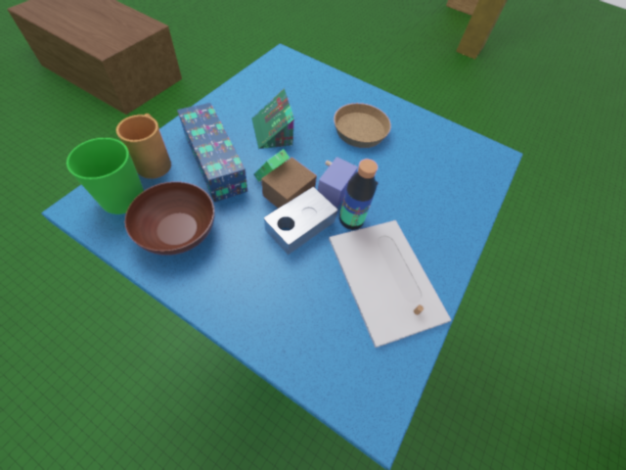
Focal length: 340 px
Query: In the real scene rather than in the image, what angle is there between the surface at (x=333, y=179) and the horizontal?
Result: 1 deg.
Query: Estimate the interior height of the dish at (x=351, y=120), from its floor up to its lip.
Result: 21 mm.
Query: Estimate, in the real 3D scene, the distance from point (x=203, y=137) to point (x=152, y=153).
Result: 101 mm.
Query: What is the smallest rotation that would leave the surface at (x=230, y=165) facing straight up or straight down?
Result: 0 deg.
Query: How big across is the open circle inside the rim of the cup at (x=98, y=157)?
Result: 90 mm.
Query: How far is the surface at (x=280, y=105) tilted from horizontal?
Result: 43 deg.
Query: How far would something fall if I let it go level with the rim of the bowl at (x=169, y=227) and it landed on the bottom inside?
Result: 46 mm.
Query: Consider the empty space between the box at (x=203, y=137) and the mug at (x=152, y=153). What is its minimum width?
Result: 47 mm.
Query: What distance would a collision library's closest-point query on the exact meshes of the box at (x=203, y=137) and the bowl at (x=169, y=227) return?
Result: 14 mm.
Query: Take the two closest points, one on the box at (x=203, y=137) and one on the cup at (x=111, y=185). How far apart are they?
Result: 110 mm.
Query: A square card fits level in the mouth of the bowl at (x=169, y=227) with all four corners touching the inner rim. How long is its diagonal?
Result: 145 mm.
